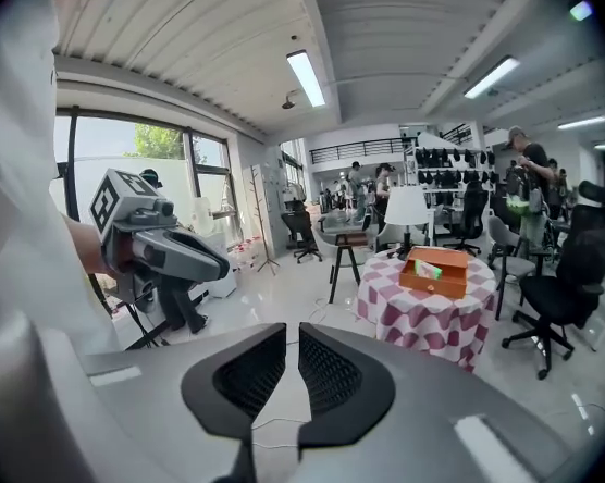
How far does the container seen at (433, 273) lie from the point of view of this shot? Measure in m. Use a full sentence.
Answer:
In this image, the depth of the container seen at (433, 273) is roughly 0.496m.
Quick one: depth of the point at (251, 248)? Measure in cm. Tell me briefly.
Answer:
From the lens, the point at (251, 248) is about 268.4cm away.
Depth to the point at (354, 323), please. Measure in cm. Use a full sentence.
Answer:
From where the picture was taken, the point at (354, 323) is about 130.2cm away.
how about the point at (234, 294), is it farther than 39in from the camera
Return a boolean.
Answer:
True
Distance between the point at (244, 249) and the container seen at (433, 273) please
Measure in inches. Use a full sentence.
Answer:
In the real scene, the point at (244, 249) and the container seen at (433, 273) are separated by 95.8in, point to point.
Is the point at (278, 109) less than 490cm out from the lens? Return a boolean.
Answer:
True
